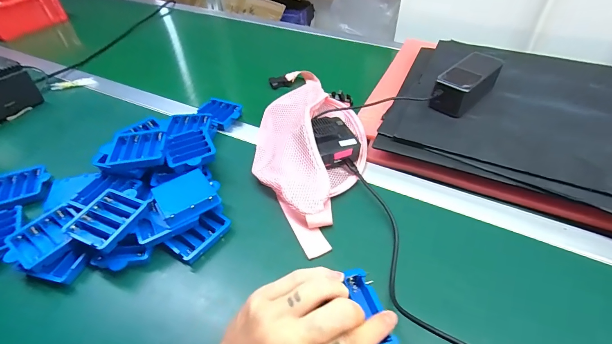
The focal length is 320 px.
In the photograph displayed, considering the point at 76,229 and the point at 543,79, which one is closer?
the point at 76,229

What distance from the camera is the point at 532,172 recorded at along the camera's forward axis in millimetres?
403

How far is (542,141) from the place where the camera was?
427mm

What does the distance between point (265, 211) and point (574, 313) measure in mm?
408

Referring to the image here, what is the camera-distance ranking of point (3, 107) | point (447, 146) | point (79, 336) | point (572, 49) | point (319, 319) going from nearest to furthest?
1. point (319, 319)
2. point (79, 336)
3. point (447, 146)
4. point (3, 107)
5. point (572, 49)

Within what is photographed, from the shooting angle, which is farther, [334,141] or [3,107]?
[3,107]

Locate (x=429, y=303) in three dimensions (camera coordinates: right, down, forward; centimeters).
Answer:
(19.5, 20.8, 50.1)

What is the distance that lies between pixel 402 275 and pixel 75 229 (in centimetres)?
47.3

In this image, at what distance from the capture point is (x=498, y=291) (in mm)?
465

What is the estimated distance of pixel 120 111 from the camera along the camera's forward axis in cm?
62.9

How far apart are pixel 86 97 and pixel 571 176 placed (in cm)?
79.2

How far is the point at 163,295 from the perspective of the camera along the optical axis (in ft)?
1.154

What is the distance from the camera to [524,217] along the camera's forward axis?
0.436 meters

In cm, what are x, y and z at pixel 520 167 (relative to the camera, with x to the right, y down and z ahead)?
(27.6, -0.6, 40.9)

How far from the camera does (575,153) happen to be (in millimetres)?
412

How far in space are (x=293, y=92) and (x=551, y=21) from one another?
0.728m

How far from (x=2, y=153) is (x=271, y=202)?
1.600 ft

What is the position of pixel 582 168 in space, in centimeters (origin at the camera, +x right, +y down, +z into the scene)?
(34.5, -0.4, 39.6)

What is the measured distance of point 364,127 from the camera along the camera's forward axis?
1.690 ft

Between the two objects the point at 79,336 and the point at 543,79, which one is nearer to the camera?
the point at 79,336

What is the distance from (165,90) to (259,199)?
0.822 metres

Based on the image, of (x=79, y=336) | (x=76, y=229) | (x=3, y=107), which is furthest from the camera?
(x=3, y=107)

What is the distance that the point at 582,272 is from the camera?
1.365 ft
